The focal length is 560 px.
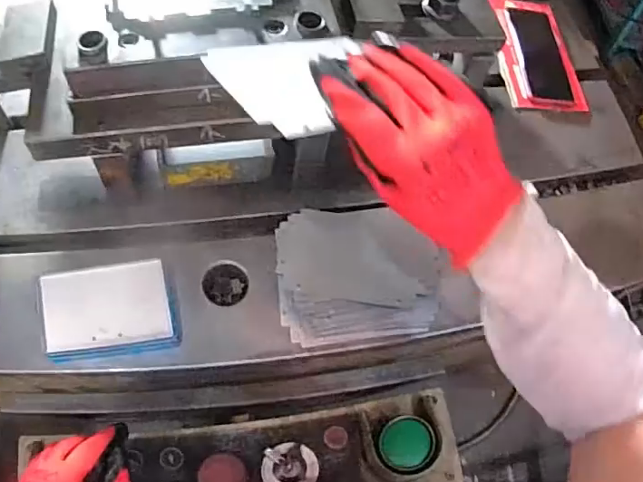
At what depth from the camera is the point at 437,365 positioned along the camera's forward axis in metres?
0.760

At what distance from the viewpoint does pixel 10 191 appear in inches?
21.63

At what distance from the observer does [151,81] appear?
419 mm

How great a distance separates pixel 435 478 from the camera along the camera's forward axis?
0.667 m

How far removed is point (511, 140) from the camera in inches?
26.50

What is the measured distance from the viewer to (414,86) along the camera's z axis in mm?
308

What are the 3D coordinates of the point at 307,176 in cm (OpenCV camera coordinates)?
(-1.4, -6.7, 58.3)

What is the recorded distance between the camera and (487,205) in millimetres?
314

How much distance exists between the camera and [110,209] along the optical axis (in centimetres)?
55.9

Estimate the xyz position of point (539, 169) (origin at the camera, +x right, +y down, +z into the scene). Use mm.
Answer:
(278, -78, 663)

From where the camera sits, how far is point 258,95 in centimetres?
31.6

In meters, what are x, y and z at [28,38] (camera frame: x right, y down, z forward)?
(-0.270, -0.186, 0.442)
